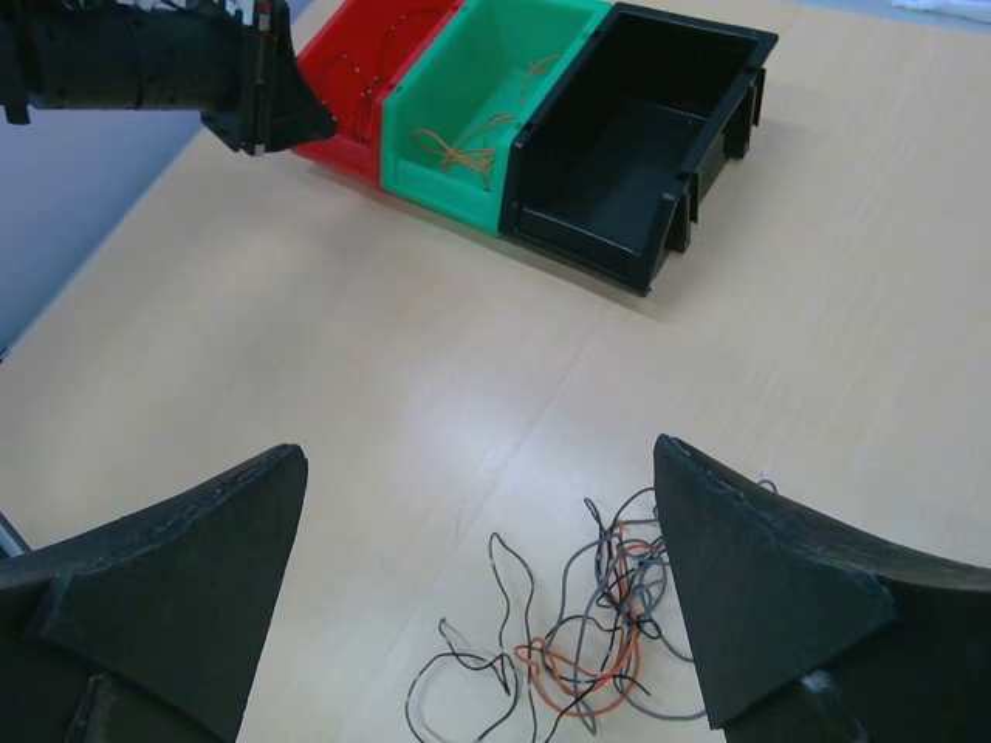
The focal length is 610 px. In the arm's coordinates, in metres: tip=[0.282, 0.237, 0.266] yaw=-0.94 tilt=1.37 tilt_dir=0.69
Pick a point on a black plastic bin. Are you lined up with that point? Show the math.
Black plastic bin: pixel (617, 158)
Spot straight below the gripper: (607, 595)
Offset right in the picture ≈ 0.039 m
Offset up in the picture ≈ 0.313 m
Picture right, in the arm's axes = (cos(yaw), sin(yaw)) = (cos(-0.94), sin(-0.94)) = (0.590, -0.808)
Picture up, in the arm's axes = (-sin(yaw), cos(yaw)) = (0.808, 0.590)
Move = offset right * picture right + offset up * picture up = 0.039 * (0.590, -0.808) + 0.313 * (0.808, 0.590) = (0.276, 0.153) m
Target = tip + move = (0.282, 0.237) + (0.276, 0.153) = (0.558, 0.390) m
Distance to move = sqrt(0.276^2 + 0.153^2) = 0.316 m
Lined up (within 0.02 m)? 0.316 >= 0.02, so no
